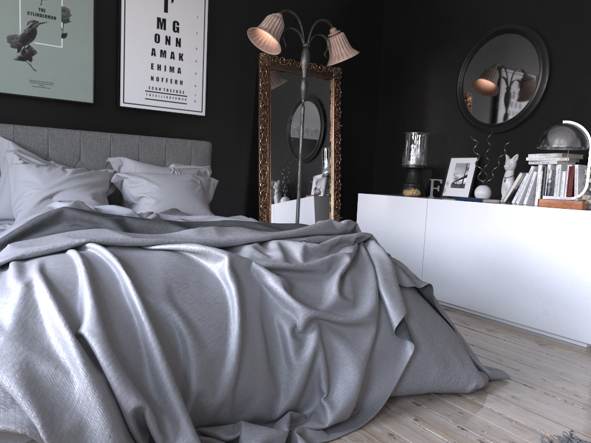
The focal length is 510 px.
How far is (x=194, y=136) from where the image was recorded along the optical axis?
4.70m

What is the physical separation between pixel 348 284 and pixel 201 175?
2.57m

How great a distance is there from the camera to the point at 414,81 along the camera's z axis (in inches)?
211

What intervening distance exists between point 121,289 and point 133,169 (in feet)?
8.15

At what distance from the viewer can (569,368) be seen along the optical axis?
114 inches

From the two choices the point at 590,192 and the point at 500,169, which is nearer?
the point at 590,192

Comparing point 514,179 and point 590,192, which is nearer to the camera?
point 590,192

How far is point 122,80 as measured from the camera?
426 centimetres

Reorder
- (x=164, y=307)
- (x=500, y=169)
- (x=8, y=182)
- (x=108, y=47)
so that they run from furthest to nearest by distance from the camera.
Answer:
1. (x=500, y=169)
2. (x=108, y=47)
3. (x=8, y=182)
4. (x=164, y=307)

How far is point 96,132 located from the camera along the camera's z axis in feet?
13.5

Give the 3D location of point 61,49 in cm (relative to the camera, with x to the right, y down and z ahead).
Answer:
(-183, -142, 399)

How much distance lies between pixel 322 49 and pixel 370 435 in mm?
4283

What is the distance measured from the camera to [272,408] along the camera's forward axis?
6.57 feet

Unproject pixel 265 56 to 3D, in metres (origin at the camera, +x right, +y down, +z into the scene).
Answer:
(-0.29, -1.69, 4.93)

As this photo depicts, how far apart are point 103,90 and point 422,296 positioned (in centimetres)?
311

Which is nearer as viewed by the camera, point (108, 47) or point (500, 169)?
point (108, 47)

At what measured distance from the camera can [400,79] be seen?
18.1ft

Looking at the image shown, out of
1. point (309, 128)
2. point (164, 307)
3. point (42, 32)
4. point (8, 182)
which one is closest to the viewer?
point (164, 307)

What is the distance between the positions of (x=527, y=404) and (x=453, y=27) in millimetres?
3780

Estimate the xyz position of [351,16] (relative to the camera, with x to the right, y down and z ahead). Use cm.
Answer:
(60, -231, 549)

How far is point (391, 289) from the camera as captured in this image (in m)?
2.36

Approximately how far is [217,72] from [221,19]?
1.58 ft

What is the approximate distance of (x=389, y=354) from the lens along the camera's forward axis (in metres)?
2.28
